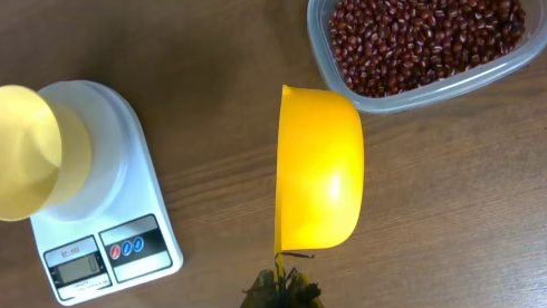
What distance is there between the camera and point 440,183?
30.5 cm

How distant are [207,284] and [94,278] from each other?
4.72 inches

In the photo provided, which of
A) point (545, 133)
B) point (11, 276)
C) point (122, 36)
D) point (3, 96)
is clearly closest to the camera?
point (545, 133)

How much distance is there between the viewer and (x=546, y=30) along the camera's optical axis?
8.86 inches

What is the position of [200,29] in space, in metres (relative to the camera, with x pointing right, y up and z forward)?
(-0.075, 0.128, 0.376)

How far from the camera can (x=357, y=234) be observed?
32.3 cm

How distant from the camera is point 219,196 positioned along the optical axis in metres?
0.36

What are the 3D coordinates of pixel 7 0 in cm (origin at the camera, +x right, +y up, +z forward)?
(-32.4, 18.7, 45.1)

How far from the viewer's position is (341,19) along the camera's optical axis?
29.0 centimetres

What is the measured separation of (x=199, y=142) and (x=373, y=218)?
185 millimetres

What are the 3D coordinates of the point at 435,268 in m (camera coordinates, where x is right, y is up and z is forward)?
(0.139, -0.098, 0.304)

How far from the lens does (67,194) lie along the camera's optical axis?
1.108 feet

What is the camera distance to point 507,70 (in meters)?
0.23

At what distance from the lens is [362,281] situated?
320 mm

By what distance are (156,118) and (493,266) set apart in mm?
345

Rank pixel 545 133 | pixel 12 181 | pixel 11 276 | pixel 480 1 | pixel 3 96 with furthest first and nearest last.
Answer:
1. pixel 11 276
2. pixel 12 181
3. pixel 3 96
4. pixel 545 133
5. pixel 480 1

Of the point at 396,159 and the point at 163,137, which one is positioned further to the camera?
the point at 163,137

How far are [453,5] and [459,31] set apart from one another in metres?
0.02

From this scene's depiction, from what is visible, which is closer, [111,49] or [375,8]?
[375,8]

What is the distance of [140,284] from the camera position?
1.250 feet

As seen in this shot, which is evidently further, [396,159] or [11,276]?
[11,276]

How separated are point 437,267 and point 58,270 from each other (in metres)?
0.38

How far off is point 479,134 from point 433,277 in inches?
5.04
